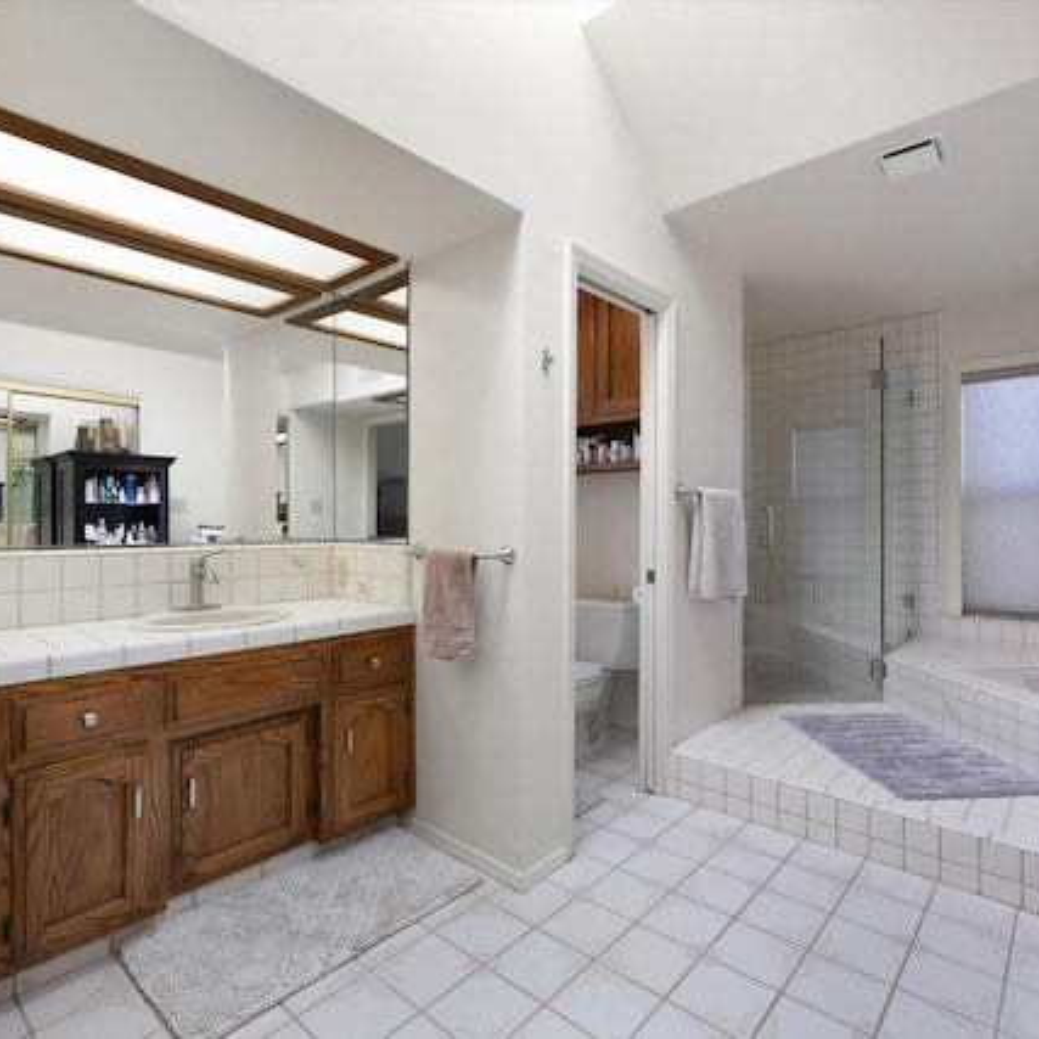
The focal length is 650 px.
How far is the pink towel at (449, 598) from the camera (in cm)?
209.6
